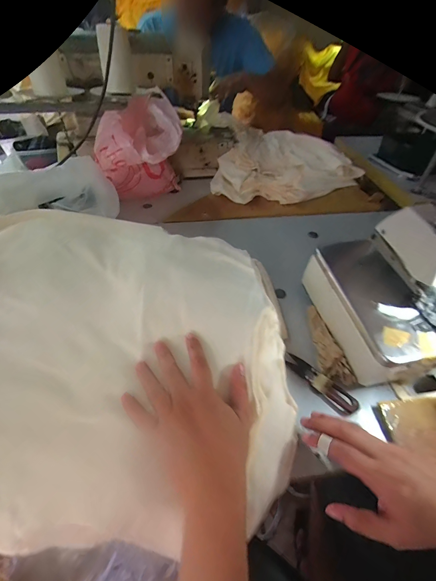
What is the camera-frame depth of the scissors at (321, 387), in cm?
42.1
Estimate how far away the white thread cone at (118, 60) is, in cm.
58.3
